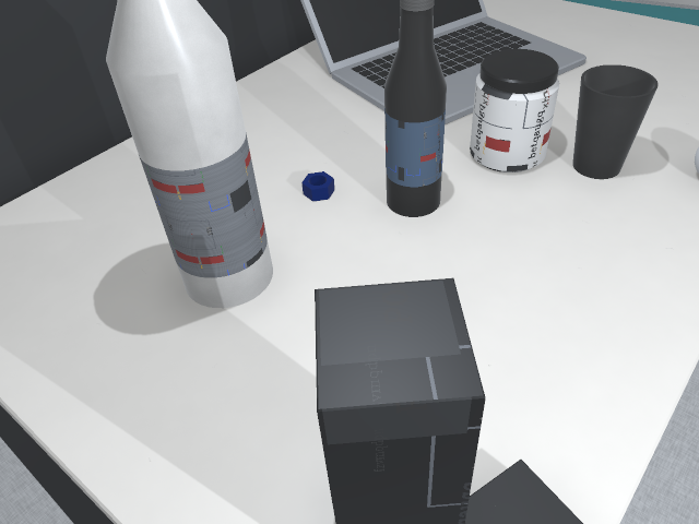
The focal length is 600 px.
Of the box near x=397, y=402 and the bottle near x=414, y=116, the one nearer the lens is the box.
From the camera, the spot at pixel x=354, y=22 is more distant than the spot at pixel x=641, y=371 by 42.2 cm.
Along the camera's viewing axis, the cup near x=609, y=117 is 61.9 cm out.
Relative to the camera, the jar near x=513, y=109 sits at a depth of 63.8 cm.
